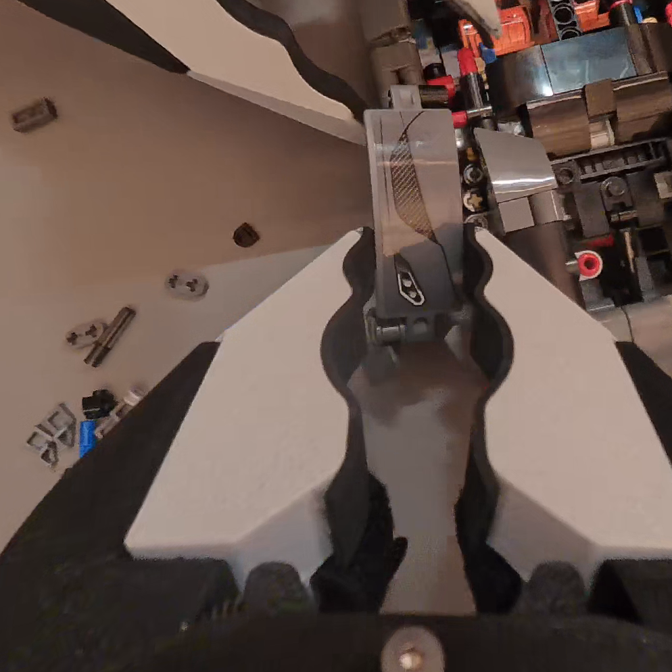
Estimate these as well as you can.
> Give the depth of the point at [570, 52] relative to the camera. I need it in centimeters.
13.9 cm
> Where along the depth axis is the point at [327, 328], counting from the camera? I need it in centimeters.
9.8 cm
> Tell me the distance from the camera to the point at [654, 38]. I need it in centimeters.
13.6 cm
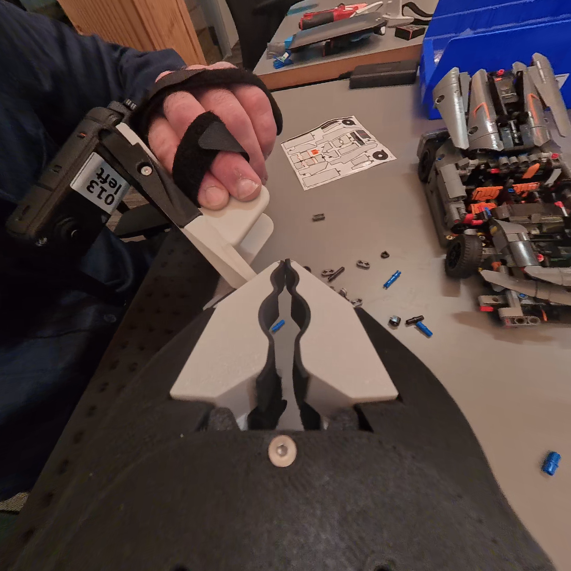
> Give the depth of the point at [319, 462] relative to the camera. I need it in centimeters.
4.8 cm
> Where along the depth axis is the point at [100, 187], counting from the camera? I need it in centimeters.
18.1 cm
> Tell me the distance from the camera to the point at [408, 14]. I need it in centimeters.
59.1 cm
